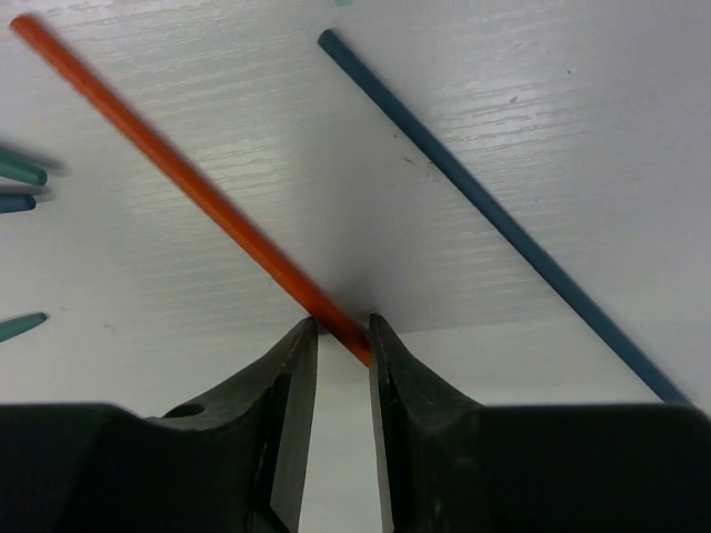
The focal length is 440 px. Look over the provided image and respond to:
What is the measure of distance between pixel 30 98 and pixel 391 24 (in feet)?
0.30

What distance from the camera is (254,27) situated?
0.10 m

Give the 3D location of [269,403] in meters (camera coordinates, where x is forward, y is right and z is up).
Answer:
(0.082, -0.016, -0.025)

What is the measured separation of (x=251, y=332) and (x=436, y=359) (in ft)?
0.21

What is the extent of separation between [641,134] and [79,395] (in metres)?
0.22

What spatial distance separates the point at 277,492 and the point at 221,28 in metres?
0.10

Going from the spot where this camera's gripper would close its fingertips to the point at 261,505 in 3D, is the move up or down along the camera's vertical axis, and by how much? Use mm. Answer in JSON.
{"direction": "down", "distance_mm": 20}

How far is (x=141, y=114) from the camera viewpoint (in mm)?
111

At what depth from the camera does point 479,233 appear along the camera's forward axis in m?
0.13

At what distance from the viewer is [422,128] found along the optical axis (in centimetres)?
10.9

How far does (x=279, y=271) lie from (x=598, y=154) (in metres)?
0.09

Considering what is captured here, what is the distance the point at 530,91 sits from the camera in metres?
0.10

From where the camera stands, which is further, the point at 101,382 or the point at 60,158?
the point at 101,382

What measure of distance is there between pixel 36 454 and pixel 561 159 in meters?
0.12

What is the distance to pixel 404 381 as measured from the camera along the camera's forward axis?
0.09 metres

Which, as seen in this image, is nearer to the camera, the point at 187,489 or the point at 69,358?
the point at 187,489

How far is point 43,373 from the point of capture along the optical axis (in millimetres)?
173

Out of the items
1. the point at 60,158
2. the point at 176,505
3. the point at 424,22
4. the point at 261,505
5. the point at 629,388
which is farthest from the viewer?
the point at 629,388

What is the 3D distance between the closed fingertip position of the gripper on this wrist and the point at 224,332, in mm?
42

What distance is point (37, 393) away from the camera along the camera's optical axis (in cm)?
18.1

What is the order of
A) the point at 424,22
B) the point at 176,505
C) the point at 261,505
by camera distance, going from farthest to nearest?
the point at 424,22, the point at 261,505, the point at 176,505

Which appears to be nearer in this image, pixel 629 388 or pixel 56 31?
pixel 56 31

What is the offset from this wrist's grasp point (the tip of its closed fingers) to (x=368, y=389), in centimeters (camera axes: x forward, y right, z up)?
(1.9, 0.9, -2.6)

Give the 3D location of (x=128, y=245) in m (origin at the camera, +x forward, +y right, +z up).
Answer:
(0.135, -0.071, 0.007)

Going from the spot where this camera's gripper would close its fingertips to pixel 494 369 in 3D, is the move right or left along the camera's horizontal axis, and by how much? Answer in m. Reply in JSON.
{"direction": "right", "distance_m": 0.055}

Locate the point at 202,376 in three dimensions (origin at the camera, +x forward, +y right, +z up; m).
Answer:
(0.169, -0.060, -0.041)

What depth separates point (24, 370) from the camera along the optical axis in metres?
0.17
